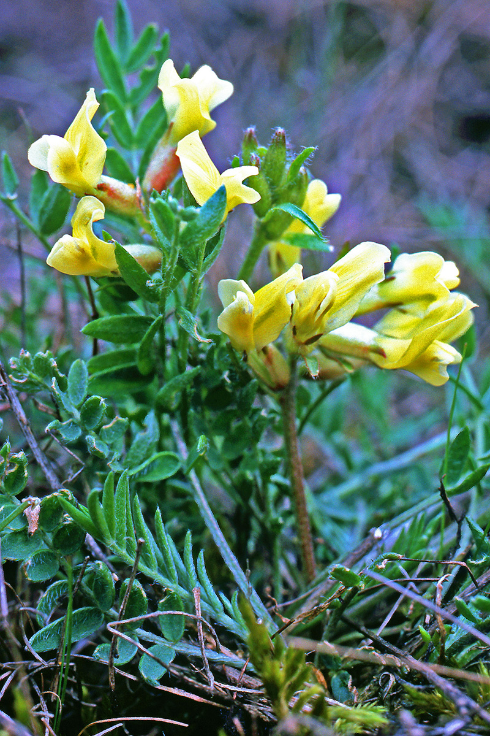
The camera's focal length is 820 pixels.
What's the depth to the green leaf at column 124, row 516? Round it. About 17cm
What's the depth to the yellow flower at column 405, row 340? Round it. About 19cm
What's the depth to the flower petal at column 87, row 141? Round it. About 18cm
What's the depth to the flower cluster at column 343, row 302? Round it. About 18cm
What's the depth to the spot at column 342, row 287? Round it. About 18cm
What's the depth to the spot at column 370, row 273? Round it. About 18cm
